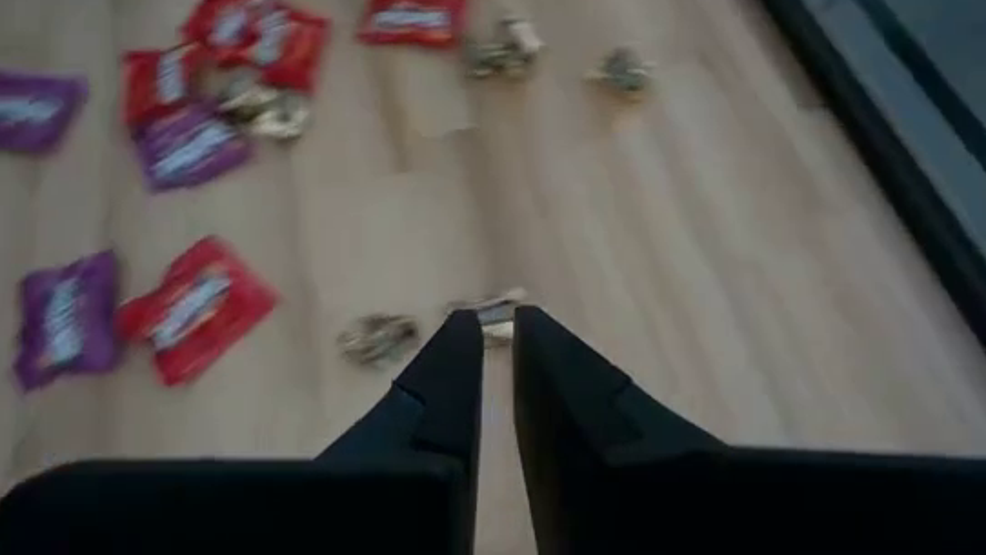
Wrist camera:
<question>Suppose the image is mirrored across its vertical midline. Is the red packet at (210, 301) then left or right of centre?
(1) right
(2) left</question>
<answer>(1)</answer>
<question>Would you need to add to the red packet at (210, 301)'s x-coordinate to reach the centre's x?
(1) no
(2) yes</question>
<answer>(2)</answer>
